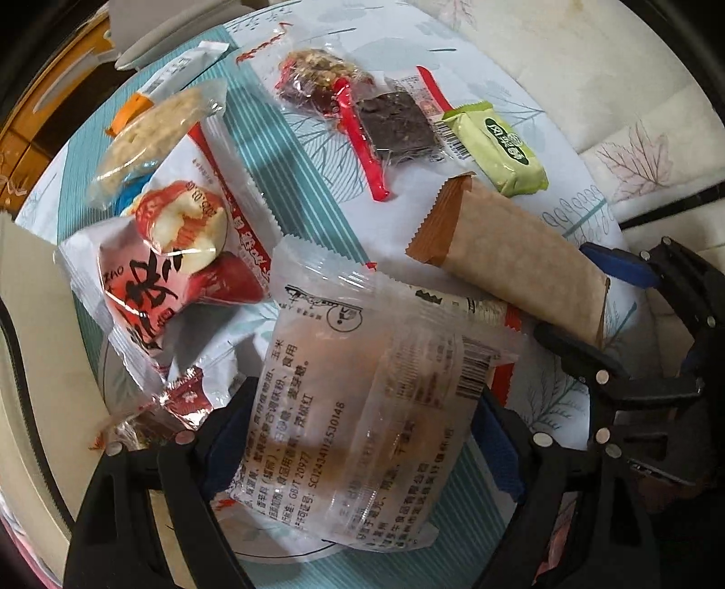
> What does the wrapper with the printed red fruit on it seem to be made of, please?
Thin, shiny plastic film
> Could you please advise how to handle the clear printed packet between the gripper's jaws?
Grip gently, avoid crushing it
> Tell me the distance from the camera to pixel (239, 212).
8.9 centimeters or so.
> How far back from the lens is the barcode near (473, 368)?
It's 9.1 centimeters away.
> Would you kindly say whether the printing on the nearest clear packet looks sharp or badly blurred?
Fairly sharp
> i need the depth for pixel (423, 419)
I'd say 8.7 centimeters.
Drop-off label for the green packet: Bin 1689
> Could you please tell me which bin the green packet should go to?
Bin 1689
> Out of pixel (300, 504) and pixel (475, 140), which one is the farther away?
The more distant is pixel (475, 140).
